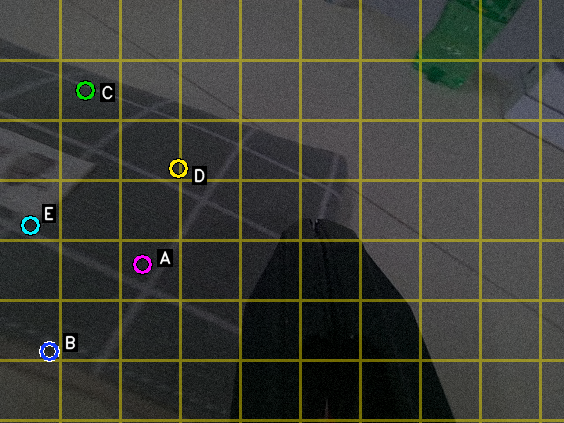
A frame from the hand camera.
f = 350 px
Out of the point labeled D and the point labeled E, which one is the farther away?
The point labeled D.

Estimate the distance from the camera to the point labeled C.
Roughly 16.3 centimeters.

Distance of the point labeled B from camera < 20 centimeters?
Yes.

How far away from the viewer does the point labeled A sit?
Roughly 10.9 centimeters.

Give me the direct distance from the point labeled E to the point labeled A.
Roughly 3.6 centimeters.

